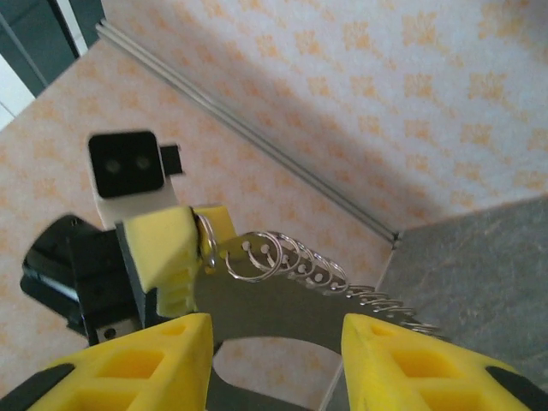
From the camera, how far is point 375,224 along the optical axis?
935 millimetres

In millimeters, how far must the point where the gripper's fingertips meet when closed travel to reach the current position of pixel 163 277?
67

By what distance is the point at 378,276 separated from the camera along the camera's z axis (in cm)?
92.8

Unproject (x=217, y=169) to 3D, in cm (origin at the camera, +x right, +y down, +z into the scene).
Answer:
(-15.5, -8.6, 86.0)

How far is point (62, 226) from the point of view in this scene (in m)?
0.26

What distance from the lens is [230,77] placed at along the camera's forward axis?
0.76 m

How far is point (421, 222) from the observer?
835mm

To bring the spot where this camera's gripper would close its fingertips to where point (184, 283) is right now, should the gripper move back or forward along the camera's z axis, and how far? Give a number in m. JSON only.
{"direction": "forward", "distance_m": 0.058}

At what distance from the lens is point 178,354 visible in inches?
2.66

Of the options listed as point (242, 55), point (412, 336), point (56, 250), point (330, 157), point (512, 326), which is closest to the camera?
point (412, 336)

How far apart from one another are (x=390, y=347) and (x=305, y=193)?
84.7cm

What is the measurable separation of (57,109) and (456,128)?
0.85m

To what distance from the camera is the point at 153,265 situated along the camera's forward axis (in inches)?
5.55

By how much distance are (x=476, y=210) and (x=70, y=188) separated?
2.885ft

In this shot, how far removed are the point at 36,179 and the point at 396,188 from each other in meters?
0.81

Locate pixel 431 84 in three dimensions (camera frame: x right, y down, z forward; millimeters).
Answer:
(233, -180, 505)

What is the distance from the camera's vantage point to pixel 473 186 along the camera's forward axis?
0.63 meters

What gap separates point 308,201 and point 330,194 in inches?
2.52

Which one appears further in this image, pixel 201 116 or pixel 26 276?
pixel 201 116

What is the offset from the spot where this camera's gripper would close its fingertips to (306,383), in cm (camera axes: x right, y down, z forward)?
(7.1, 40.3, 71.5)

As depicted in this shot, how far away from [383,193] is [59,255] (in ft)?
2.36

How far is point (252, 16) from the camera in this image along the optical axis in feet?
1.90

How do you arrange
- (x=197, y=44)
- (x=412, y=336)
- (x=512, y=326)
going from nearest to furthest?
(x=412, y=336)
(x=512, y=326)
(x=197, y=44)

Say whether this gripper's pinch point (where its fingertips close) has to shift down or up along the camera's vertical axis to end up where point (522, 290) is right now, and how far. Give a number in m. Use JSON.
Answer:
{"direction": "down", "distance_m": 0.093}

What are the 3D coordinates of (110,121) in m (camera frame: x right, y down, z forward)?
(-0.406, -0.199, 0.810)

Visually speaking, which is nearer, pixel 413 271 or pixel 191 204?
pixel 413 271

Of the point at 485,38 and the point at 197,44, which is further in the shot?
the point at 197,44
